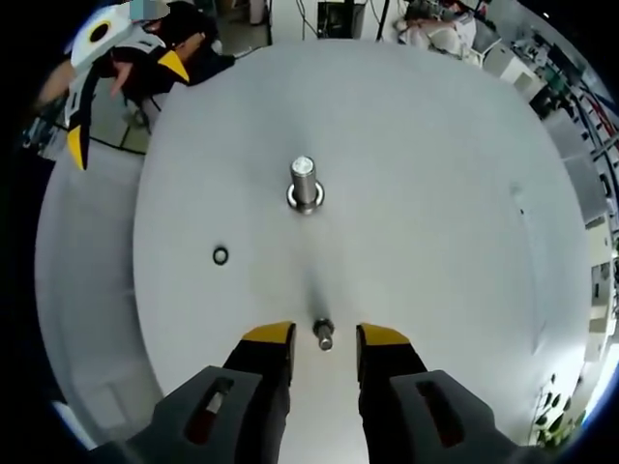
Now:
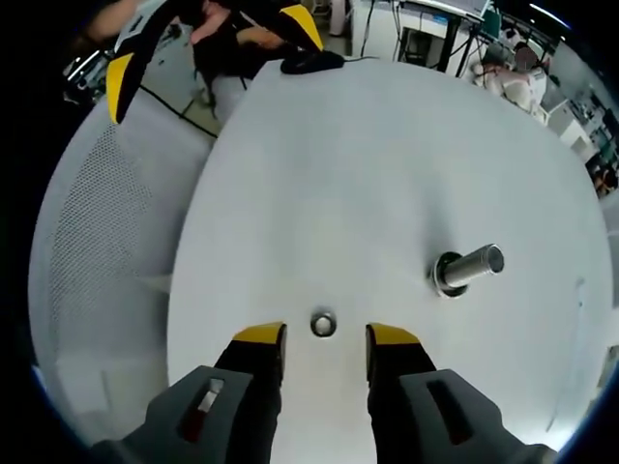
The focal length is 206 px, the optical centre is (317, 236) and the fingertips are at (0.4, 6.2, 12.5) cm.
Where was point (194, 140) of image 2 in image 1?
[130, 164]
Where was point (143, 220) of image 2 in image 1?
[104, 237]
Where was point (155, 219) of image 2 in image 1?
[111, 234]
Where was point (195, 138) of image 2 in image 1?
[130, 162]
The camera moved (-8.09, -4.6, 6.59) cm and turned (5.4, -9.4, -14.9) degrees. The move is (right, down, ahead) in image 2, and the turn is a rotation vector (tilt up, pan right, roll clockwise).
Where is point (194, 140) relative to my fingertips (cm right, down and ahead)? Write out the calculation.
Match in image 1: (130, 164)
Lens distortion: too large to triangulate
Depth ≈ 19.9 cm
Right of the camera ≈ -15.0 cm
Down from the camera ≈ -11.7 cm
From the fingertips = (right, down, depth) - fingertips = (-15.0, -11.7, 19.9) - (0.4, 6.2, 12.5) = (-15.4, -17.9, 7.4) cm
Between the fingers? no
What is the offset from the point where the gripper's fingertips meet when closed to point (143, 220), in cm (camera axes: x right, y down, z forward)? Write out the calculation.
Match in image 1: (104, 237)
Lens distortion: too large to triangulate
Depth ≈ 16.1 cm
Right of the camera ≈ -18.6 cm
Down from the camera ≈ -1.6 cm
From the fingertips = (right, down, depth) - fingertips = (-18.6, -1.6, 16.1) - (0.4, 6.2, 12.5) = (-19.0, -7.8, 3.6) cm
Between the fingers? no
